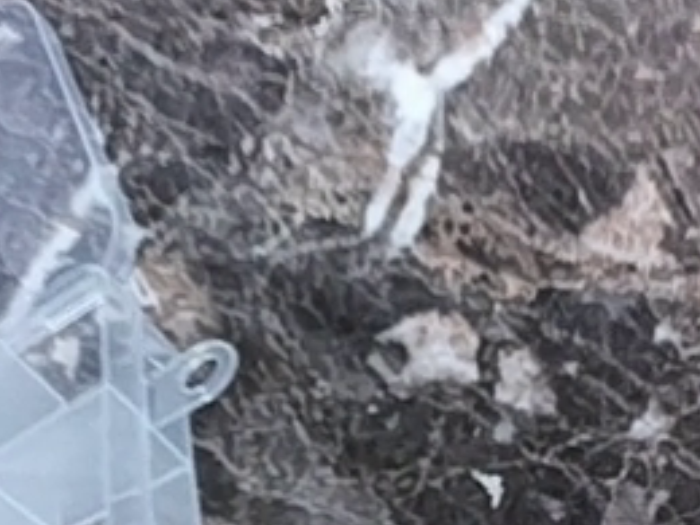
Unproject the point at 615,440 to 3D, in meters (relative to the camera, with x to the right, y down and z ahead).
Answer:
(0.039, 0.025, 0.130)

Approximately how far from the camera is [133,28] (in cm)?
16.7

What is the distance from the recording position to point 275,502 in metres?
0.140

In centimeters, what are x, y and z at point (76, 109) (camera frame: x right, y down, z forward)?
(-5.0, -3.0, 16.6)

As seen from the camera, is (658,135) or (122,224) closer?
(658,135)

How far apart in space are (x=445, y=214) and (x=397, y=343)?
0.071 feet

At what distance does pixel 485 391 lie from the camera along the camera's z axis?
136mm

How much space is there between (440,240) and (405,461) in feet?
0.113

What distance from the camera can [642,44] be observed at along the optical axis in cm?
14.2

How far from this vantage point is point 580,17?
0.476ft

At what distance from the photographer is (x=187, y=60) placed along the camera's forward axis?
162 mm

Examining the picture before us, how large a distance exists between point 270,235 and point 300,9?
41 millimetres

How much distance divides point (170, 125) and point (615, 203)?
0.076 m

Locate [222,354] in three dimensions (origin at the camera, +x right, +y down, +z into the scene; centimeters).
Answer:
(-2.1, 1.5, 14.8)

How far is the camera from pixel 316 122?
0.153 metres

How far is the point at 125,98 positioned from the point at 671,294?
10.0 centimetres

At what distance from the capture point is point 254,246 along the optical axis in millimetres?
151

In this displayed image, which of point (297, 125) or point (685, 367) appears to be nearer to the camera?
point (685, 367)

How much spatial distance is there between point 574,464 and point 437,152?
53mm

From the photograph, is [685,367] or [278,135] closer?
[685,367]

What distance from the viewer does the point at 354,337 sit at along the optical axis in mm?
143
